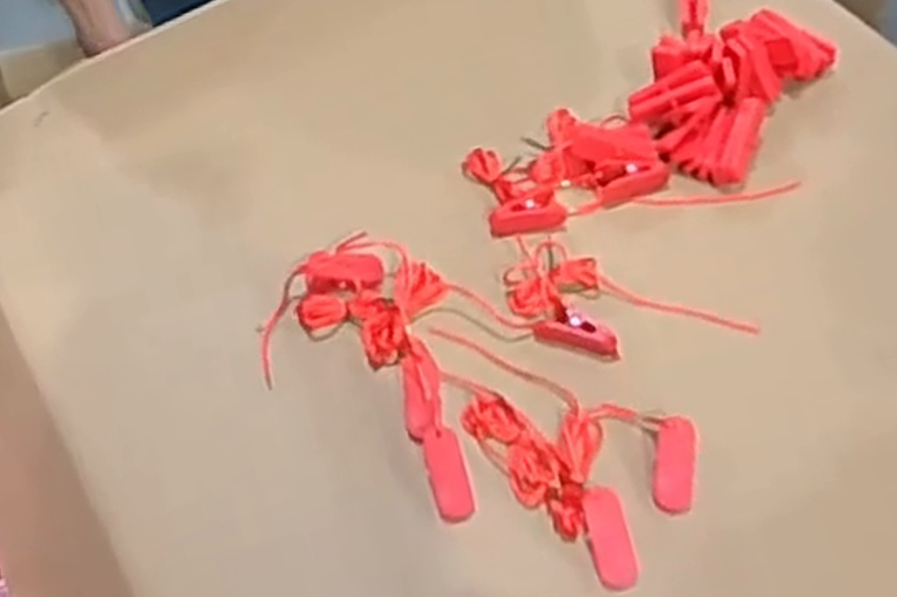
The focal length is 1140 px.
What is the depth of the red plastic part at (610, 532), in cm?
60.2
